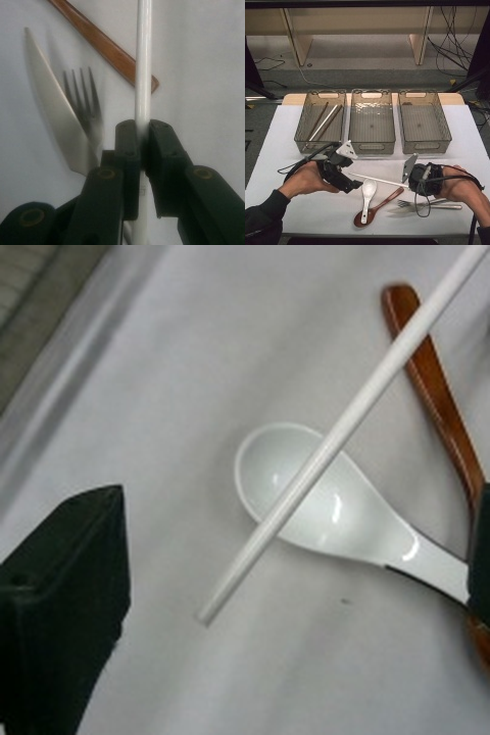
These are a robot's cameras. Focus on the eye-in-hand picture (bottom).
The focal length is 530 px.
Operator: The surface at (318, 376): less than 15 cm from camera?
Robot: No
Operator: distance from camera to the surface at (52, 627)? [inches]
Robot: 2.6 in
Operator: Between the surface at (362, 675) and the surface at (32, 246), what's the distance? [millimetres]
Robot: 197 mm
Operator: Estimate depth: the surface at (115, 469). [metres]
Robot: 0.213 m
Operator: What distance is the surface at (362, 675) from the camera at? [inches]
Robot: 7.5 in
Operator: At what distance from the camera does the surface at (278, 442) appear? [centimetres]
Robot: 19.7 cm
